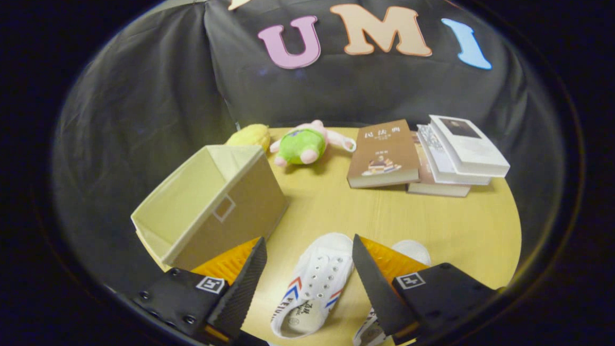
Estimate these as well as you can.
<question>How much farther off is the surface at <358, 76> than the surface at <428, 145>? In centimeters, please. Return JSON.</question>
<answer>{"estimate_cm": 21.8}</answer>
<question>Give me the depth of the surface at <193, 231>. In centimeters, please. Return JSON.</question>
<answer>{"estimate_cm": 17.9}</answer>
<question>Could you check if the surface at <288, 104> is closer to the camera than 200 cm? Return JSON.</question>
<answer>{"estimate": true}</answer>
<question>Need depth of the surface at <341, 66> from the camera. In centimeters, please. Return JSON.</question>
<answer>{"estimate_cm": 58.7}</answer>
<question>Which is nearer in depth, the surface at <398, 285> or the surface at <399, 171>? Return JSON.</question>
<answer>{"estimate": "surface at <398, 285>"}</answer>
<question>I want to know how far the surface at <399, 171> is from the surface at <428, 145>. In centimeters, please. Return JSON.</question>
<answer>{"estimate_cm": 15.4}</answer>
